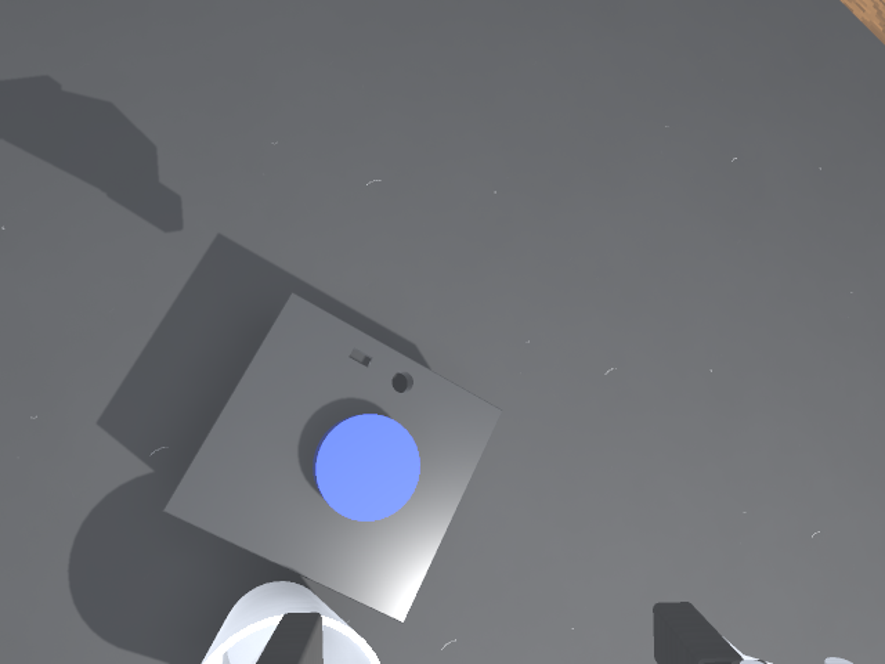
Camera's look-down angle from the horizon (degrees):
72
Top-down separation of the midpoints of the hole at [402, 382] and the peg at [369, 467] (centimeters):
4
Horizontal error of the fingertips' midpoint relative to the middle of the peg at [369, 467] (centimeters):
3
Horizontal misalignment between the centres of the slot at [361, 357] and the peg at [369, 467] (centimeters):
5
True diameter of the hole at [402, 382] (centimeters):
1
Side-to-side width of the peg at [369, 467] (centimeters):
5
